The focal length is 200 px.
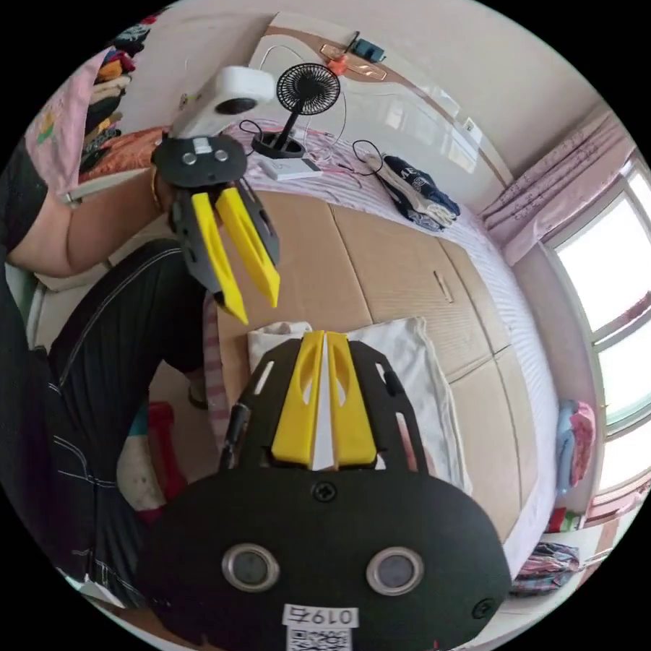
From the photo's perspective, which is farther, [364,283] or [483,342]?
[483,342]

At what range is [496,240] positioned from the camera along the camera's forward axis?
67.62 inches

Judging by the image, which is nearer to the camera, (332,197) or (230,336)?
(230,336)

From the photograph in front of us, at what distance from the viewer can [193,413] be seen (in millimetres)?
807

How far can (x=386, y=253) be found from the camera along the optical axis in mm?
607

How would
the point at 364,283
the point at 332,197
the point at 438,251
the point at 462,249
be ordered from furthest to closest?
the point at 462,249 > the point at 438,251 > the point at 332,197 > the point at 364,283

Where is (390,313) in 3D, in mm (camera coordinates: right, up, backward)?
(165, 30, -495)

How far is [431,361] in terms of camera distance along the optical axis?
455 mm

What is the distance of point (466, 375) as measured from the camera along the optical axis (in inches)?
21.03

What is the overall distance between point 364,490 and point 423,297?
64.1 centimetres

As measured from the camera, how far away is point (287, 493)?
42mm

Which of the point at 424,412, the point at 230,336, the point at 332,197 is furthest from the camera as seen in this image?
the point at 332,197

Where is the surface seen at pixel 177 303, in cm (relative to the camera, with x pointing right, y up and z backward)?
(-32.0, 5.0, -36.6)

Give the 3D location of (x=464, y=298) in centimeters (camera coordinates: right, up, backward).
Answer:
(58.8, 12.2, -73.8)

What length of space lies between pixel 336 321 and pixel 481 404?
0.566m

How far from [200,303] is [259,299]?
0.561 feet

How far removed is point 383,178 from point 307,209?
66.8cm

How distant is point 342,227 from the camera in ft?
1.868

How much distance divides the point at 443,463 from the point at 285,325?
0.474 m

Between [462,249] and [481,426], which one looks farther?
[462,249]

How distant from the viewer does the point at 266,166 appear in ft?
1.862

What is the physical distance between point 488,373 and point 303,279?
29.16 inches

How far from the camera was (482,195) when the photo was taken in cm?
149.9
